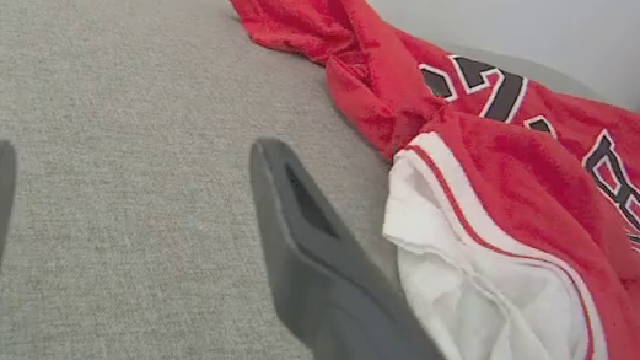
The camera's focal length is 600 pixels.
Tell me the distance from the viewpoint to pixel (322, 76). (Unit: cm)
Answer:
It's about 39.0 centimeters away.
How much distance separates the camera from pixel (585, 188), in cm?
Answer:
Maybe 31.5 centimeters.
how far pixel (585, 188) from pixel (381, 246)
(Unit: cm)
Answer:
It comes to 10.1 centimeters.
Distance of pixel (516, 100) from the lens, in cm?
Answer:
Around 42.8 centimeters.
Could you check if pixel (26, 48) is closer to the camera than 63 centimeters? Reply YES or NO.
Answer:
YES.
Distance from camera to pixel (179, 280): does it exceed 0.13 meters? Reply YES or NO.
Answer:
YES.
